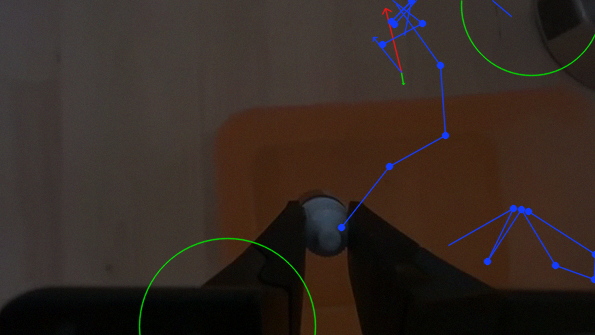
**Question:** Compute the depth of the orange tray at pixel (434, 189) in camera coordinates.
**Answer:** roughly 225 mm

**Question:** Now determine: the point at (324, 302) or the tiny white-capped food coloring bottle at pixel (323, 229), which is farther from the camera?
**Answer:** the point at (324, 302)

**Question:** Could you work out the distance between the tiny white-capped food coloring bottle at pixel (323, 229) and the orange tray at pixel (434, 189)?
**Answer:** roughly 146 mm

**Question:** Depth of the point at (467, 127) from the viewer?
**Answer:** roughly 228 mm

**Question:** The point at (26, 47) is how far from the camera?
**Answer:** roughly 224 mm

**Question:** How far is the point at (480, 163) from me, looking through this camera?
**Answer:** roughly 227 mm

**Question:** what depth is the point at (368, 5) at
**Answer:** roughly 232 mm

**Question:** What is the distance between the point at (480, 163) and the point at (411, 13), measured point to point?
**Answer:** roughly 112 mm

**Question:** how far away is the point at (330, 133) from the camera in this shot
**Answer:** roughly 226 mm

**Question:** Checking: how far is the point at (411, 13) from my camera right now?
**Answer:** roughly 233 mm

